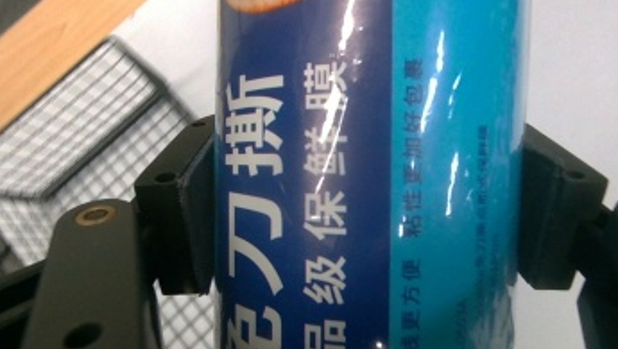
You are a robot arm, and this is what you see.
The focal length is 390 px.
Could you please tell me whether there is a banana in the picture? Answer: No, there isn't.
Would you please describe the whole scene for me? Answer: A blue, shiny plastic-wrapped roll with white Chinese writing is held upright between two black gripper fingers. Behind it are a white surface, a dark wire mesh object and a strip of wood-coloured material on the left.
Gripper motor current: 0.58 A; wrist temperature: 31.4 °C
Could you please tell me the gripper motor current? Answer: The gripper motor current is 0.58 A.
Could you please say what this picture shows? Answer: The picture shows a close-up of a black gripper around a blue packaged roll with Chinese text on its label.
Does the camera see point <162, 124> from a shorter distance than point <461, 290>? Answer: nope
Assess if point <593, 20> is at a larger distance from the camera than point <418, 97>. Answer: yep
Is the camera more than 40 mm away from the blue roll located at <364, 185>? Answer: yep
